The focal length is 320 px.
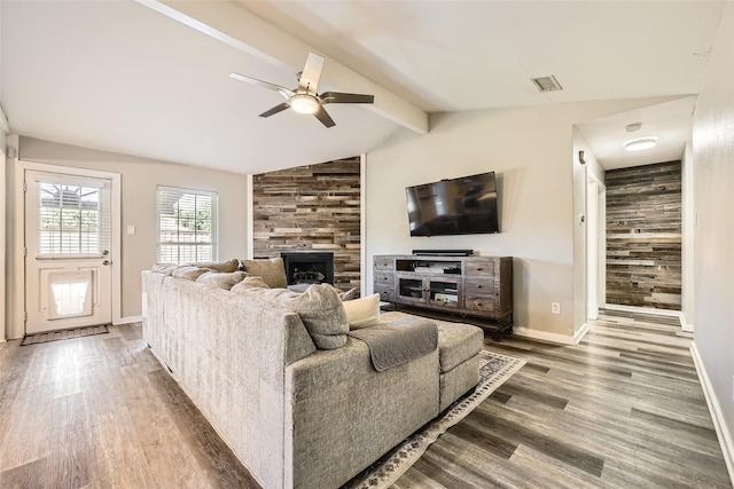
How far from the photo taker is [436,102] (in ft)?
12.8

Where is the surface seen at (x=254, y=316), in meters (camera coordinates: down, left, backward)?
(0.33, 0.51, -1.43)

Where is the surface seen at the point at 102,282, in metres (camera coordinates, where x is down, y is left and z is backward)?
(0.52, 3.61, -4.30)

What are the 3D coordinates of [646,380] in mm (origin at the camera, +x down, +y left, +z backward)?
(1083, -2216, -2500)

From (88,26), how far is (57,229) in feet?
9.65

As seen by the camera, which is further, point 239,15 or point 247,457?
point 239,15

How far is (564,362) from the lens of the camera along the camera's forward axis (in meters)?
2.88

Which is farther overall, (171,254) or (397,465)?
(171,254)

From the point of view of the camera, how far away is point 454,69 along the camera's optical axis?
292cm

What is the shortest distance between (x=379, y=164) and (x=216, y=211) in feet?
9.58

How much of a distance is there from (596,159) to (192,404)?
5882 mm

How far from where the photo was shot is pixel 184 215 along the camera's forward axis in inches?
201

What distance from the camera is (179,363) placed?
2.35m

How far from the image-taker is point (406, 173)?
4793mm

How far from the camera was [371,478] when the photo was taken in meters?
1.46

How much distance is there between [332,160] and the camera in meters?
5.50

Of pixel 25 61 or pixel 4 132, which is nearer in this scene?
pixel 25 61

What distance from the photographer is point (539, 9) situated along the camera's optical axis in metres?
2.02

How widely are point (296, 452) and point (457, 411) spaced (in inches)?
48.1

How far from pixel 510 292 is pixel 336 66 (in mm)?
3078

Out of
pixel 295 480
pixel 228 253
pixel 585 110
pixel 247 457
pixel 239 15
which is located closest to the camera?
pixel 295 480

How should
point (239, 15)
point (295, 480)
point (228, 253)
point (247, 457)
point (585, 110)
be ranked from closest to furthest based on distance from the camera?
point (295, 480), point (247, 457), point (239, 15), point (585, 110), point (228, 253)

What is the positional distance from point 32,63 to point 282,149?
8.79 ft
